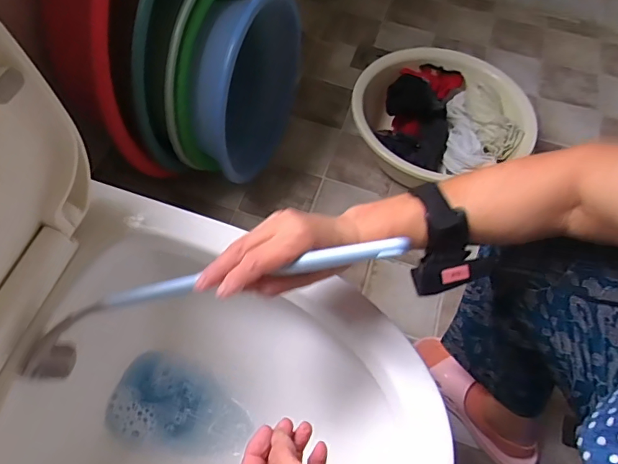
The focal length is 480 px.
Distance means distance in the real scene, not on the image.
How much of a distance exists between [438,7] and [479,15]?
0.395ft

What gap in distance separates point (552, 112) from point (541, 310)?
899 millimetres

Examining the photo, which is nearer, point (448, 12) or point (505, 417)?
point (505, 417)

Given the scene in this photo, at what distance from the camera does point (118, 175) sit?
0.972m

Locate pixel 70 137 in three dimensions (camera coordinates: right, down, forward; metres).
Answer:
(-0.235, -0.093, 0.461)

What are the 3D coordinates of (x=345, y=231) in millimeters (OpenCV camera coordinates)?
(32, -1, 429)

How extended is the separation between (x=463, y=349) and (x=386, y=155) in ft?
1.364

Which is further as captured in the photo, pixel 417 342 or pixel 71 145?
pixel 417 342

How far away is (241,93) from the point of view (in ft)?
2.962

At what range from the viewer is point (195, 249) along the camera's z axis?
53.4 centimetres

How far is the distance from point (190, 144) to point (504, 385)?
0.643 metres

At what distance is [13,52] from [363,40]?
1.185m

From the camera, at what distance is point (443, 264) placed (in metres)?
0.449

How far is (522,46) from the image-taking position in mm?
1357

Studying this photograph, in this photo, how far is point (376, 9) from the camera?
1389 millimetres

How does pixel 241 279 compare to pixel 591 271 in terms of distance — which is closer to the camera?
pixel 241 279

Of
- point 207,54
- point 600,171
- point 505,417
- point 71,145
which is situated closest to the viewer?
point 600,171

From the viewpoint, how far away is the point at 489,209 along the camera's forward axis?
0.420 meters

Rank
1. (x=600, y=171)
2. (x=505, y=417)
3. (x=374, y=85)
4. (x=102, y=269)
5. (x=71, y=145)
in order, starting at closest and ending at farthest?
(x=600, y=171) → (x=71, y=145) → (x=102, y=269) → (x=505, y=417) → (x=374, y=85)

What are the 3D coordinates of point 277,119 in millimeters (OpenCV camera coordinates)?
(-66, -230, 975)

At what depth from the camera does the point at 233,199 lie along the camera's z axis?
3.425 ft

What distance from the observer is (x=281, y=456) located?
0.341 meters

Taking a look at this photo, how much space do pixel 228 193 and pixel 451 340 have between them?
0.568m
